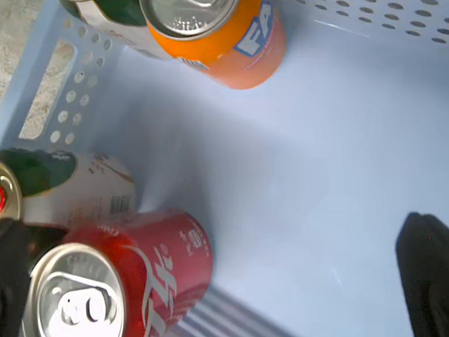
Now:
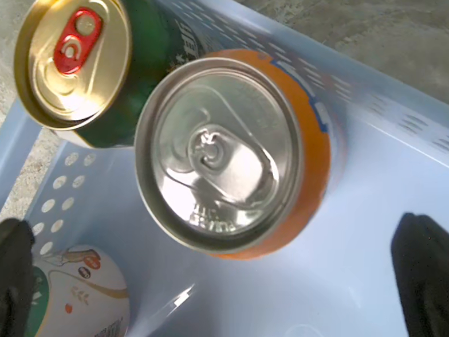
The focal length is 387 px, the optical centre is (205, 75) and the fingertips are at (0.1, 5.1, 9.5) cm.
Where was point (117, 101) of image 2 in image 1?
out of view
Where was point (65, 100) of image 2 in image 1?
out of view
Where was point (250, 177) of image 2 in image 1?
out of view
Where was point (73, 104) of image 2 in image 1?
out of view
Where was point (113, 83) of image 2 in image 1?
out of view
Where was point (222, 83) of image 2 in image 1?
out of view
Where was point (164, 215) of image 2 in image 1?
[161, 34]
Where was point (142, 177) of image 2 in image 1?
[144, 9]
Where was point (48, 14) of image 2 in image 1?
out of view
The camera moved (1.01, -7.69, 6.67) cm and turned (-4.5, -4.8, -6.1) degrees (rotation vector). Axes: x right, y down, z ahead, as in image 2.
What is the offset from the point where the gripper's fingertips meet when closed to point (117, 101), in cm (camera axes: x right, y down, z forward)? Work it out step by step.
In image 1: out of view, so can't triangulate
Depth by eye ≈ 13.6 cm
Right of the camera = (x - centre x) × depth / focal length = (117 - 205) × 13.6 / 387 = -3.1 cm
Down from the camera = (y - centre y) × depth / focal length = (101 - 75) × 13.6 / 387 = 0.9 cm
Offset = (right, down, depth) - fingertips = (-3.1, 0.9, 13.6) - (0.1, 5.1, 9.5) = (-3.2, -4.2, 4.1) cm
If I closed now, would that point be between the fingertips? no
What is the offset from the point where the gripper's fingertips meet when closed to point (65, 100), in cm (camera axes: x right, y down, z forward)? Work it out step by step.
In image 1: out of view, so can't triangulate
Depth by eye ≈ 14.4 cm
Right of the camera = (x - centre x) × depth / focal length = (65 - 205) × 14.4 / 387 = -5.2 cm
Down from the camera = (y - centre y) × depth / focal length = (100 - 75) × 14.4 / 387 = 0.9 cm
Offset = (right, down, depth) - fingertips = (-5.2, 0.9, 14.4) - (0.1, 5.1, 9.5) = (-5.3, -4.2, 4.9) cm
If I closed now, would that point be between the fingertips? no
